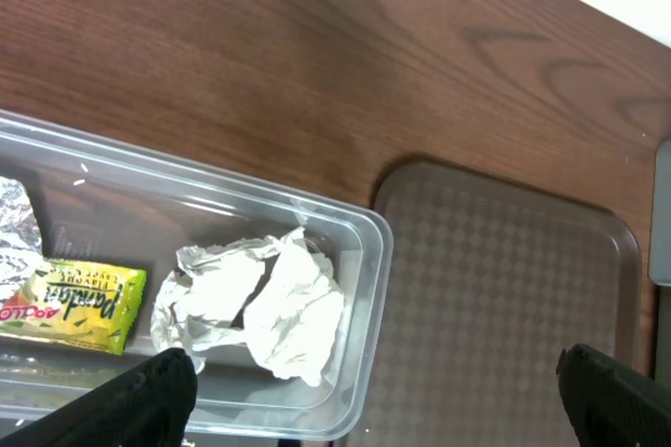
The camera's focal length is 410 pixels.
Input: The foil: how far in front of the fingers, along the direction the hand points? (Unit: mm) No need to be exact.
Output: about 150mm
Input: How far is the foil displaced sideways from the gripper fingers? (Unit: mm) No need to be exact.
Output: 228mm to the left
